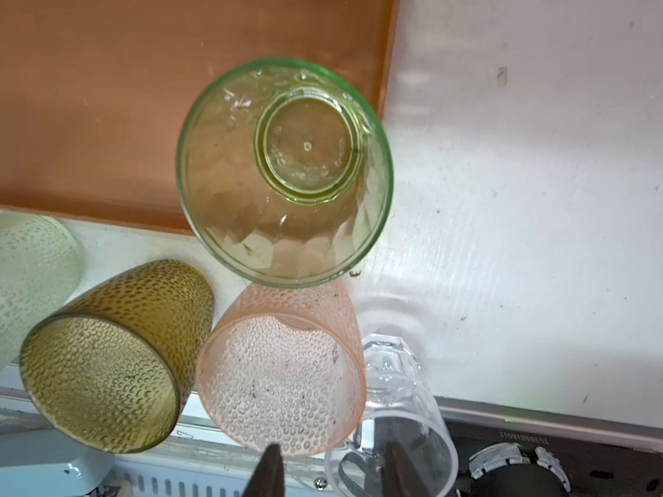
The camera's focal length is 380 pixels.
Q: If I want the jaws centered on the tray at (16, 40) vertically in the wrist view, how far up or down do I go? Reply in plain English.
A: In the eye-in-hand camera, the up/down gap between the gripper's aim and the tray is 8.7cm up.
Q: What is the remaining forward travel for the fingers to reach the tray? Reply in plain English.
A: The gripper's remaining advance to be level with the tray is 15.4cm.
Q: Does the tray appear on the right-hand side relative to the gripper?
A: No
